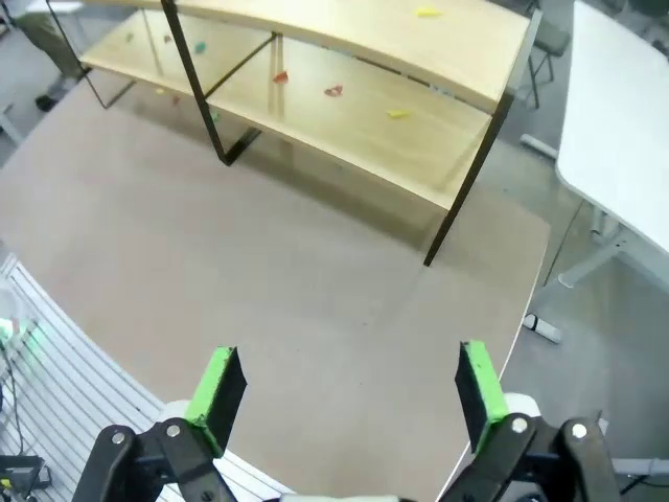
[INFO] measured depth of the spot at pixel (501,200) (m): 0.64
[INFO] range to the spot at pixel (621,397) (m): 1.21
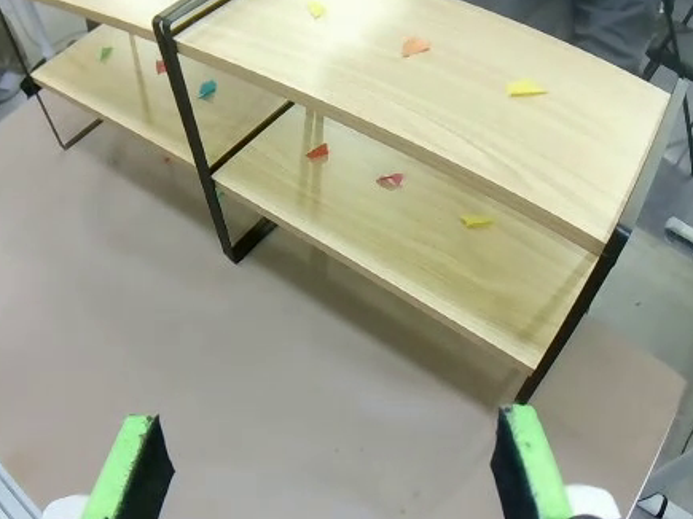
[INFO] measured depth of the spot at pixel (620,182) (m): 0.36
[INFO] range to the spot at pixel (244,354) (m): 0.67
